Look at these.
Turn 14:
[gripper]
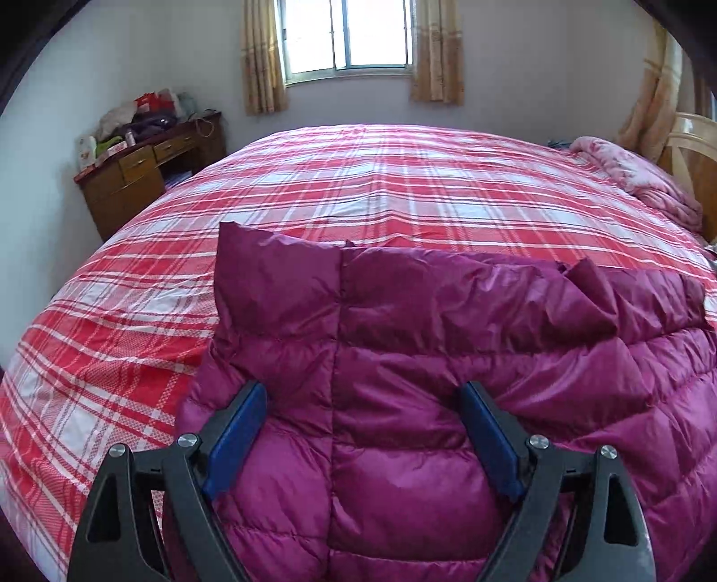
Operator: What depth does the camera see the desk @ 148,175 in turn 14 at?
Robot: About 112.4 centimeters.
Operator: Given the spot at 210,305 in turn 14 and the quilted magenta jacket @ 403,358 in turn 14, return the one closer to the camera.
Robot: The quilted magenta jacket @ 403,358 in turn 14.
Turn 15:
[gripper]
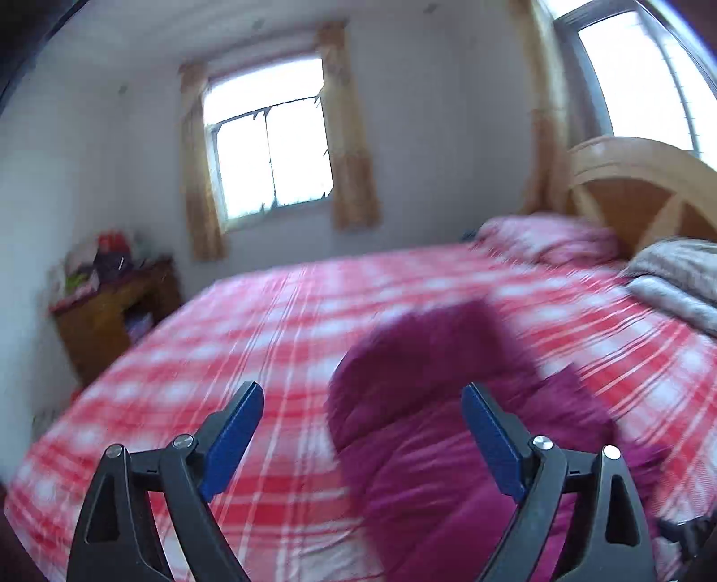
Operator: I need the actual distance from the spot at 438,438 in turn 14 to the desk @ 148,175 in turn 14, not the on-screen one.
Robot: About 184.6 centimeters.
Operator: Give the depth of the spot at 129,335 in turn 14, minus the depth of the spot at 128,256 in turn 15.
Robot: -144.2 centimeters.
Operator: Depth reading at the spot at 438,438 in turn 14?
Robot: About 10.4 centimeters.
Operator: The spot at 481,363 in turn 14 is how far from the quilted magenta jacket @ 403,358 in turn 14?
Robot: About 3.8 centimeters.
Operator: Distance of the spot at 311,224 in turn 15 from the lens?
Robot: About 204.2 centimeters.
